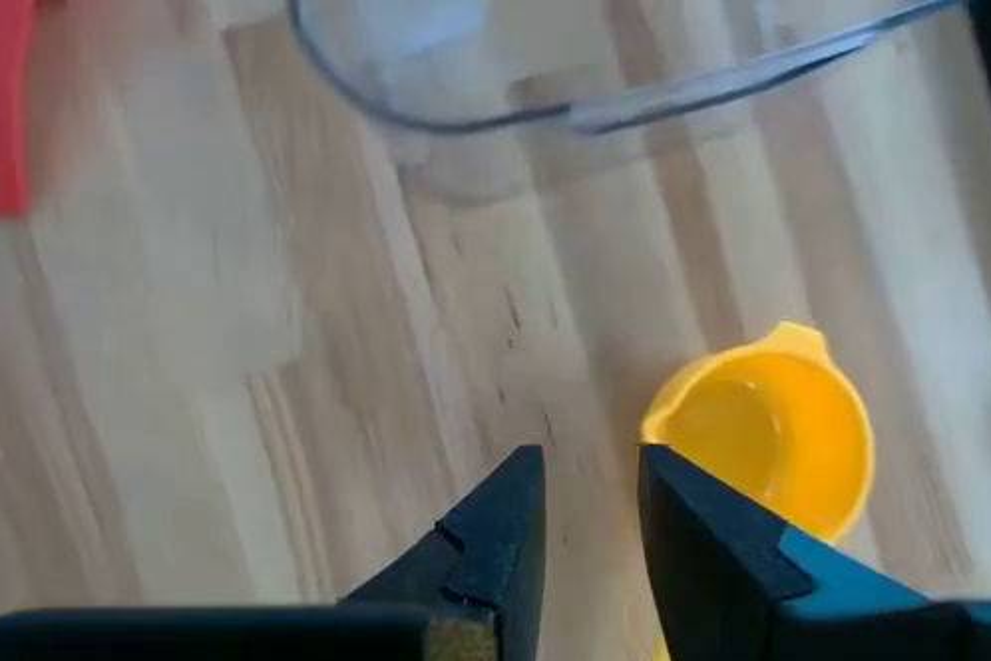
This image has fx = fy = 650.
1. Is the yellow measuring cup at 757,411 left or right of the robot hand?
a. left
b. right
b
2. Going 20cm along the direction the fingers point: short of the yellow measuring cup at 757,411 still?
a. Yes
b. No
b
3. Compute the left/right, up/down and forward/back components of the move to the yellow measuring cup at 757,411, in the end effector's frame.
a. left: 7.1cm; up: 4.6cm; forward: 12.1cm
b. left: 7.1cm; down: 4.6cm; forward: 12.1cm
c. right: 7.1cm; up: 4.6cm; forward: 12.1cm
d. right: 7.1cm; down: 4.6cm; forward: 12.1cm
d
